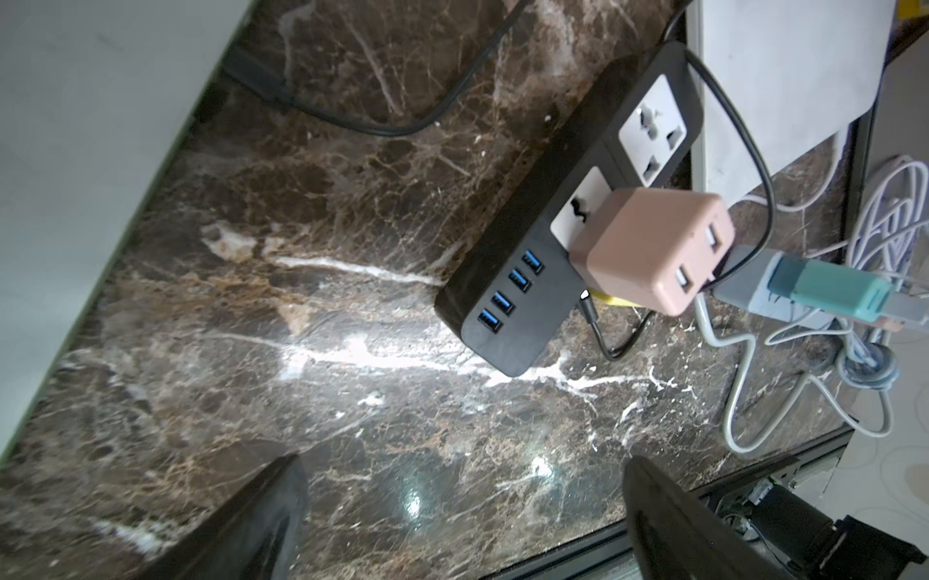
how far to strafe and how far to raise or lower to aim at the black power strip at pixel (x=511, y=293)
(Unit: centimeters) Format: JSON Use signs: + is left and down.
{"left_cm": -2, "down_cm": -2}
How far to go forward till I'm level with the black power strip at pixel (x=511, y=293)? (Unit: centimeters) Format: JSON
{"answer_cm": 6}
